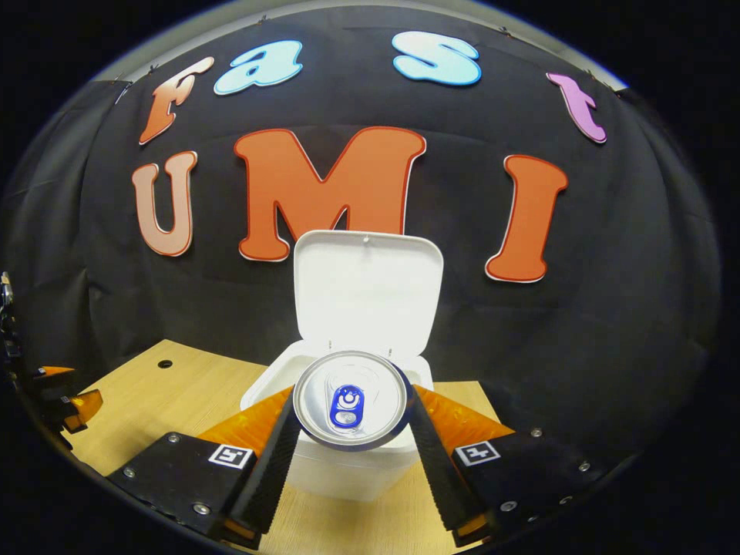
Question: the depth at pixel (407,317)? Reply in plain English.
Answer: Measured from the camera, pixel (407,317) is 30.6 centimetres away.

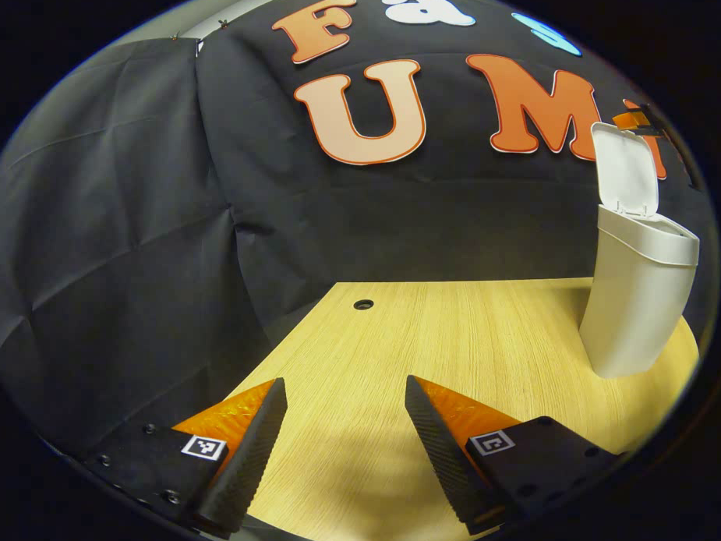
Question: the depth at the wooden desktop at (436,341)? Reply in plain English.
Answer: Measured from the camera, the wooden desktop at (436,341) is 45.8 centimetres away.

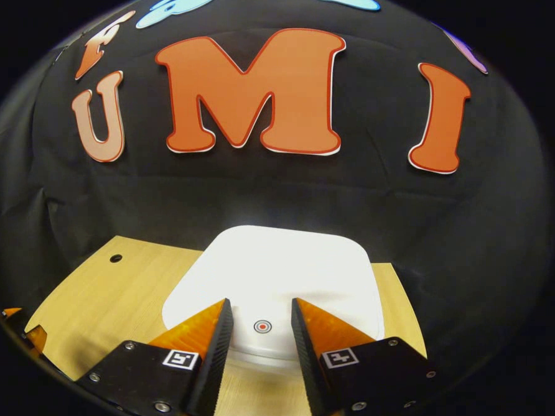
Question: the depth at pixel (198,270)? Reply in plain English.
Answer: Measured from the camera, pixel (198,270) is 19.3 centimetres away.

